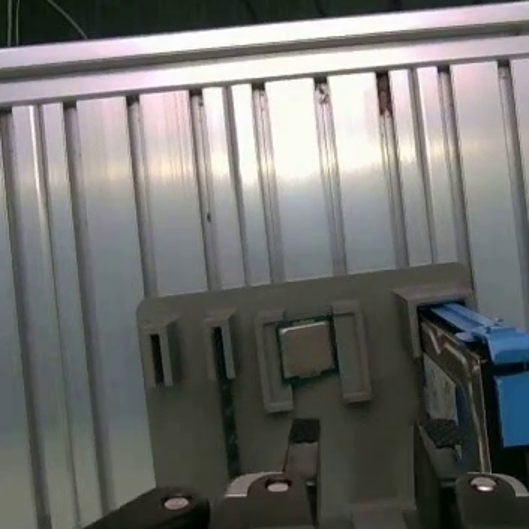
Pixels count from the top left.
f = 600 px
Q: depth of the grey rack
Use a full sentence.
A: From the viewpoint of this photo, the grey rack is 36.2 cm away.
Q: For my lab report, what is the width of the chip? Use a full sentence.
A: The physical width of the chip comes out to 3.2 cm.
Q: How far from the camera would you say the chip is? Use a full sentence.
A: From where the picture was taken, the chip is about 35.7 cm away.
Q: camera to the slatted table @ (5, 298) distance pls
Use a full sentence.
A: The slatted table has a depth from the camera of 37.0 cm.
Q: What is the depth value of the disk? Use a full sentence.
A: The camera's distance to the disk comes out to 22.2 cm.
